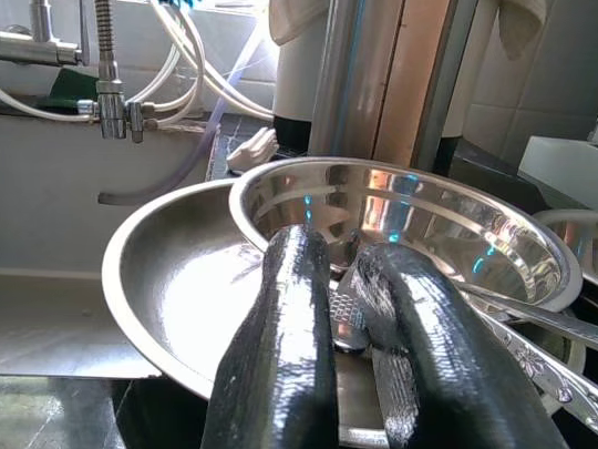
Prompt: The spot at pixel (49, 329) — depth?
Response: Close to 51 centimetres.

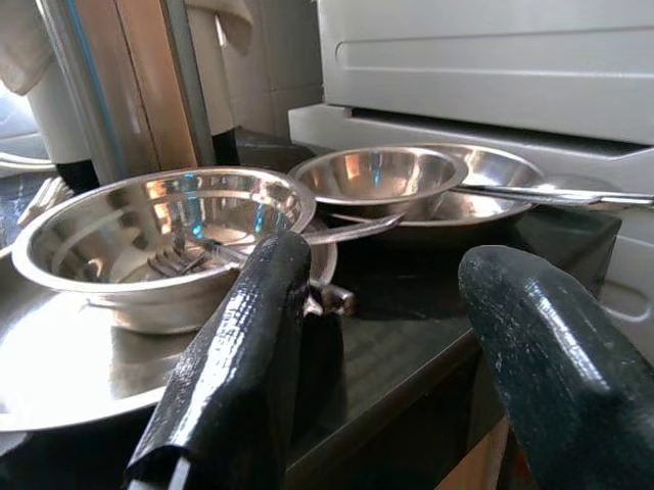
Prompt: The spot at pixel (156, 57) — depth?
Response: Close to 34 centimetres.

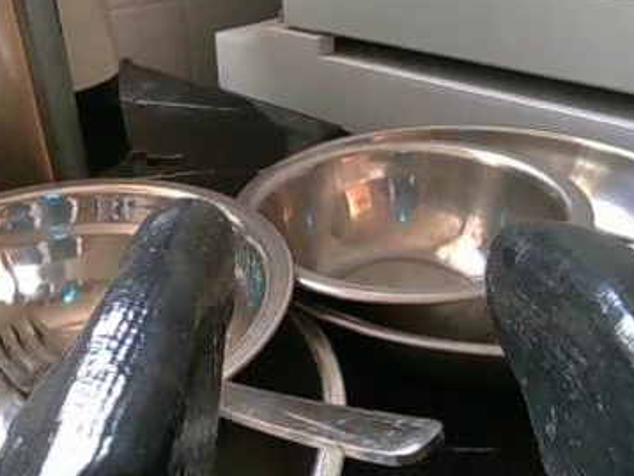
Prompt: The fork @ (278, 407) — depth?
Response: Close to 15 centimetres.

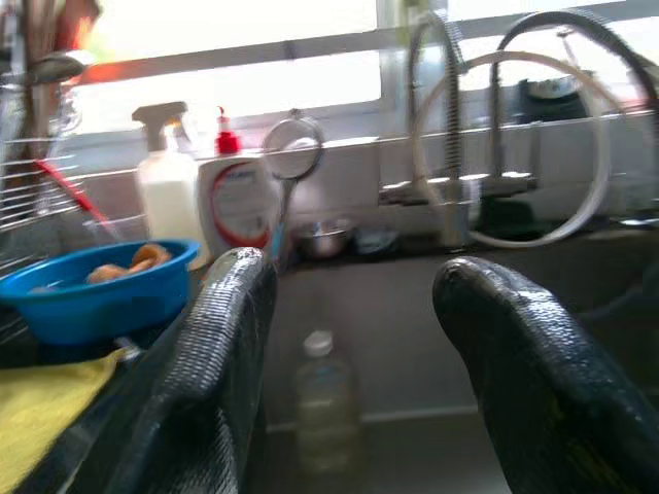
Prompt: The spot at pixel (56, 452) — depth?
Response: Close to 22 centimetres.

